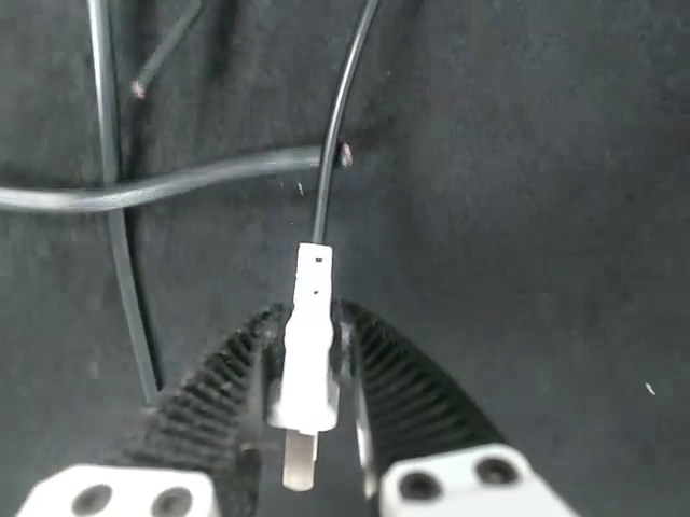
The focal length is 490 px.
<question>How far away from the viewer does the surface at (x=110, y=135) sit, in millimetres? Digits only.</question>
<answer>135</answer>
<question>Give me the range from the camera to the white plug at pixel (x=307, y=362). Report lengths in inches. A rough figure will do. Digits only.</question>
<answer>5</answer>
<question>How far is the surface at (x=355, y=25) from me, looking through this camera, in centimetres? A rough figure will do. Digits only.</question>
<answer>13</answer>
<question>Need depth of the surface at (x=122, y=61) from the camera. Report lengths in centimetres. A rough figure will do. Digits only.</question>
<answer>13</answer>
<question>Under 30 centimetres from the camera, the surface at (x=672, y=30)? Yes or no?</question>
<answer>yes</answer>
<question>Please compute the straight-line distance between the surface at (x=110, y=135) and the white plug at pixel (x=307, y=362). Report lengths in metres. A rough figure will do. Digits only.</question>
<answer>0.08</answer>
